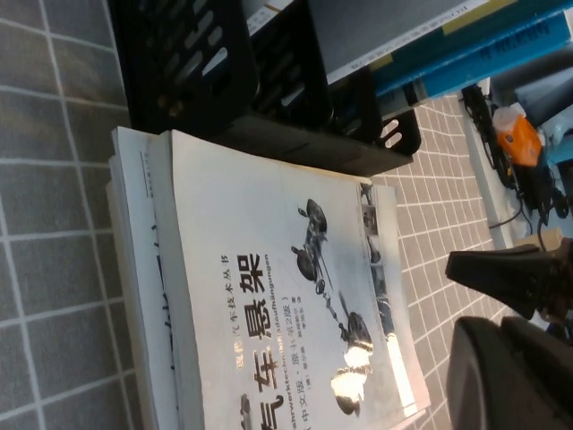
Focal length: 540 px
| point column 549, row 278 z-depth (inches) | 16.9 |
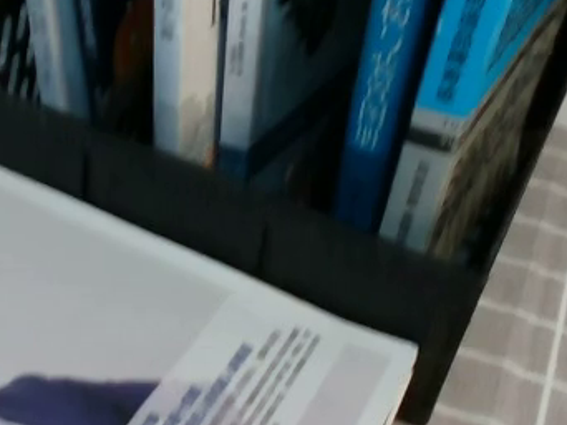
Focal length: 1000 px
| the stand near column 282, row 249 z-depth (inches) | 15.3 |
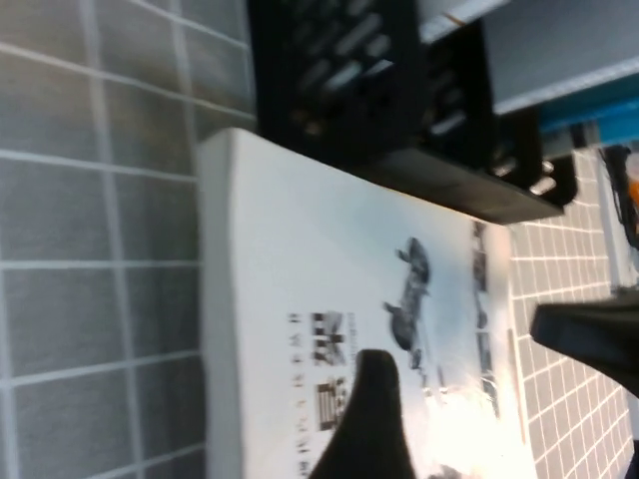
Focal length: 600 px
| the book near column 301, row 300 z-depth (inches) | 9.5 |
